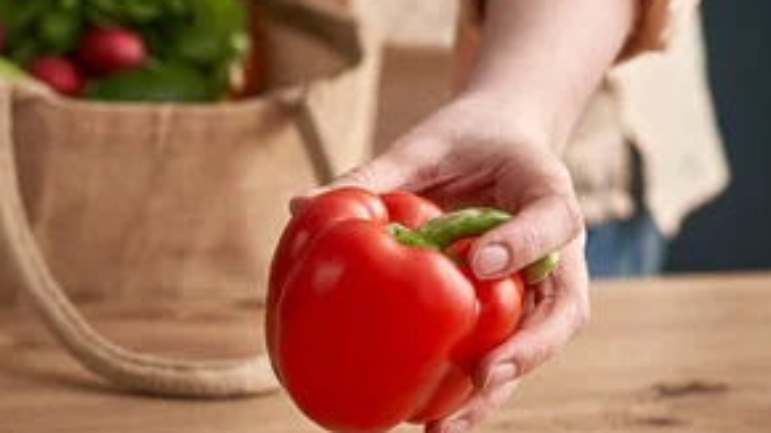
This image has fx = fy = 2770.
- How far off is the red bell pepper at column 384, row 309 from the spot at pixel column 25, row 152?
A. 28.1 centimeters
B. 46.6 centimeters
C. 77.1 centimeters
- A
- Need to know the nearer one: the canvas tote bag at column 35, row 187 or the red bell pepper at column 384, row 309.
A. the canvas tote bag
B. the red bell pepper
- B
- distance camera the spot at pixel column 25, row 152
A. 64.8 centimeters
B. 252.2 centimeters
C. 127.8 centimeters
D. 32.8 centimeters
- C
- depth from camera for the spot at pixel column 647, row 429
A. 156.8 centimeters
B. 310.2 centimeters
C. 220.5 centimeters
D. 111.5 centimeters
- D
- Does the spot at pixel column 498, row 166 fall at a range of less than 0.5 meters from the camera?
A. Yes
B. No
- B
